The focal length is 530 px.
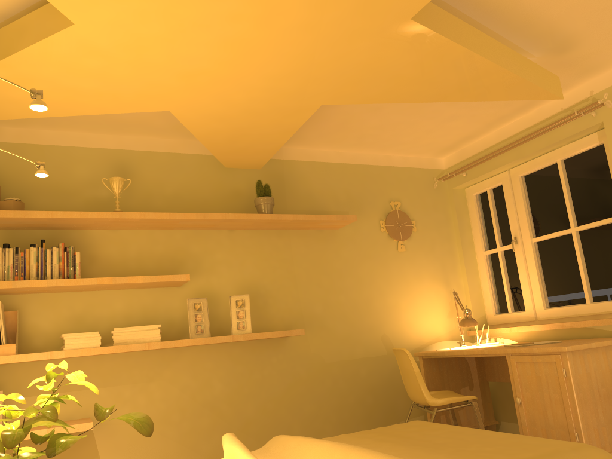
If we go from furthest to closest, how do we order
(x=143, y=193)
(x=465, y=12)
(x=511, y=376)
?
(x=143, y=193), (x=511, y=376), (x=465, y=12)

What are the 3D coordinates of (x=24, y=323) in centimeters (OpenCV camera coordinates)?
(-168, 56, 315)

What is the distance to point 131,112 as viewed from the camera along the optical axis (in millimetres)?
2781

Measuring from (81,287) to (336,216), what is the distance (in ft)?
5.85

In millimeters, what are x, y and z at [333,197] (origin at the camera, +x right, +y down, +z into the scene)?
(224, -258, 4279)

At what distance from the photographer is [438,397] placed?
12.1ft

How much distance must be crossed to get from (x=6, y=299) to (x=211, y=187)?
58.5 inches

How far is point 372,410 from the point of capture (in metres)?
3.99

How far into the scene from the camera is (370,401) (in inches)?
158

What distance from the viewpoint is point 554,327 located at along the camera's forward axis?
3.75 meters

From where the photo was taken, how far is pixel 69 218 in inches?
123

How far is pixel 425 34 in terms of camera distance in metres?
2.33

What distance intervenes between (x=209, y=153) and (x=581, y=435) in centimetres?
295

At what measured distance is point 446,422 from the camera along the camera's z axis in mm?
4048

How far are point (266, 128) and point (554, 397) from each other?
2270mm

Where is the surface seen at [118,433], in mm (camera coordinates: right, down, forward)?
(-1146, 1240, 3230)

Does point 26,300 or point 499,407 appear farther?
point 499,407

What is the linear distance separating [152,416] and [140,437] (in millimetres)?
137

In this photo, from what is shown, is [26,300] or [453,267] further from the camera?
[453,267]

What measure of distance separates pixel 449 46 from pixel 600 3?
901 millimetres

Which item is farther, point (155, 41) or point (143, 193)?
point (143, 193)

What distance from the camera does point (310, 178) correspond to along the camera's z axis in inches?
167

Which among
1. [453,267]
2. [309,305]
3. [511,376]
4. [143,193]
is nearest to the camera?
[511,376]
